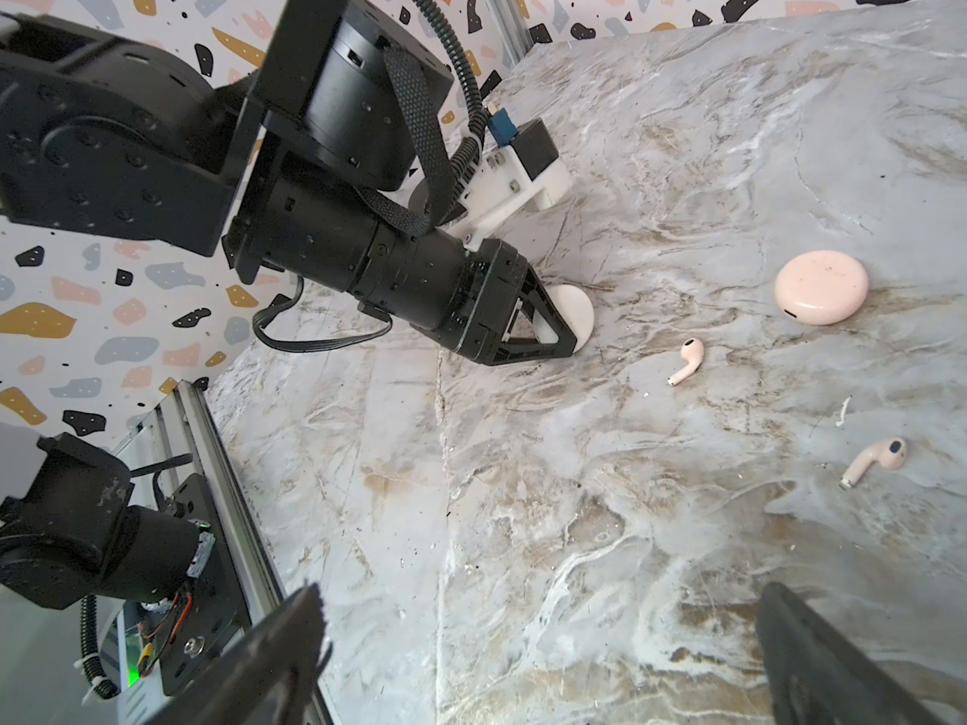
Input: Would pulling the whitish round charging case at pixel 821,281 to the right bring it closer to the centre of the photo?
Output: no
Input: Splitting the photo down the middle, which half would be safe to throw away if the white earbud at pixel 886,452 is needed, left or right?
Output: left
